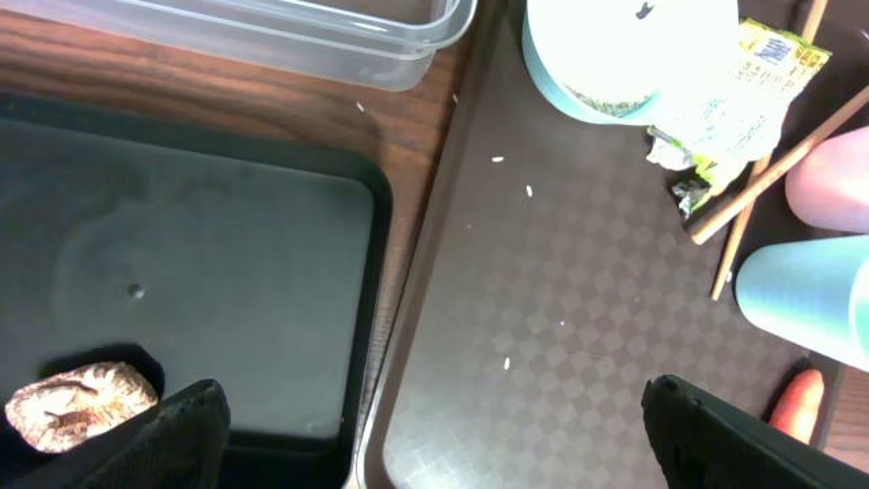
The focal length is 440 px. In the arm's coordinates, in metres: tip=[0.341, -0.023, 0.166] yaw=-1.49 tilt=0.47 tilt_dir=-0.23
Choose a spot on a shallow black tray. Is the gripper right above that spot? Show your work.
Shallow black tray: at (194, 237)
Where the gripper would land: (391, 298)
Gap right in the image ≈ -0.112 m
Gap up in the image ≈ 0.036 m
Image right, in the arm's axes = (cos(yaw), sin(yaw)) = (cos(-1.49), sin(-1.49)) = (0.081, -0.997)
Image up, in the arm's axes = (-sin(yaw), cos(yaw)) = (0.997, 0.081)
Move = gap right · image right + gap up · image up = -0.112 · (0.081, -0.997) + 0.036 · (0.997, 0.081) = (0.027, 0.115) m
Goal = tip + move = (0.341, -0.023) + (0.027, 0.115) = (0.368, 0.092) m
Length of the move = √(0.027² + 0.115²) = 0.118 m
Lined up (within 0.02 m)? 0.118 ≥ 0.02, so no
